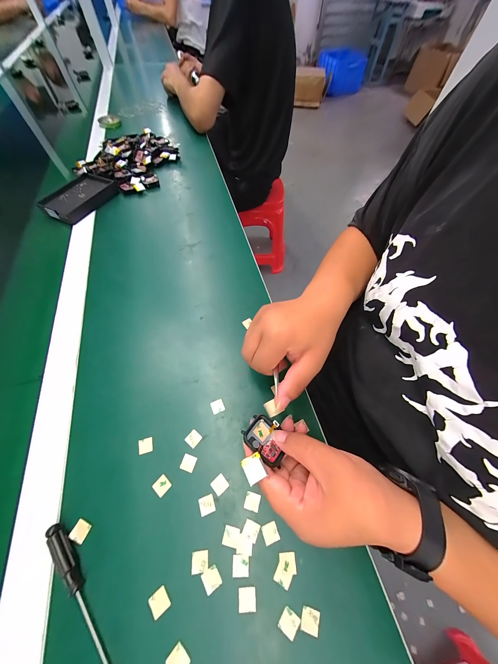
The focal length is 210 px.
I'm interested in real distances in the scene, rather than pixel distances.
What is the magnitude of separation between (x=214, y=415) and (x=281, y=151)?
105.4 cm

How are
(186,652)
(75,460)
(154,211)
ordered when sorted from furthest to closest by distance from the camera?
1. (154,211)
2. (75,460)
3. (186,652)

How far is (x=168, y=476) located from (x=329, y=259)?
37.6 cm

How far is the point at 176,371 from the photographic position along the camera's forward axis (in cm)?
30.3

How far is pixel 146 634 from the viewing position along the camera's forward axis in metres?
0.184

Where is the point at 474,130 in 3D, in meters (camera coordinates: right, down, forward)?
(0.186, -0.167, 0.176)

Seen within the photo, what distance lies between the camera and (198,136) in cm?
65.5

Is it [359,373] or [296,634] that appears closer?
[296,634]

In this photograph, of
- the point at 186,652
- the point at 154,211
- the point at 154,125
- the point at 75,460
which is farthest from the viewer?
the point at 154,125

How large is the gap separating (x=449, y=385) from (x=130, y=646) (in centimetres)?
35.8

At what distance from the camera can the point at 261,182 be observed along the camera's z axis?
94.5cm

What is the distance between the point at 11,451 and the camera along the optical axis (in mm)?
718

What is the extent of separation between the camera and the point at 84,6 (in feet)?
2.880

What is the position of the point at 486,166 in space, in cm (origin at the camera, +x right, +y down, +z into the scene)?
(18.9, -13.2, 16.9)

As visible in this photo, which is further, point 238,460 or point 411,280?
point 238,460

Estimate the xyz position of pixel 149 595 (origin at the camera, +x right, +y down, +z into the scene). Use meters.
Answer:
(-0.091, 0.243, 0.196)

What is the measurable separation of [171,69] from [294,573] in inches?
48.91

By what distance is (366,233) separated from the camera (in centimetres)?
32.6

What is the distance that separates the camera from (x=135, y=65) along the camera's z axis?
1672mm

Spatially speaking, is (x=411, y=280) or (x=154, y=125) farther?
(x=154, y=125)

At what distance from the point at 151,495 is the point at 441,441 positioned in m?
0.304

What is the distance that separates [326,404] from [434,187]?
12.38 inches

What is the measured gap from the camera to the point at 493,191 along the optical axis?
163mm
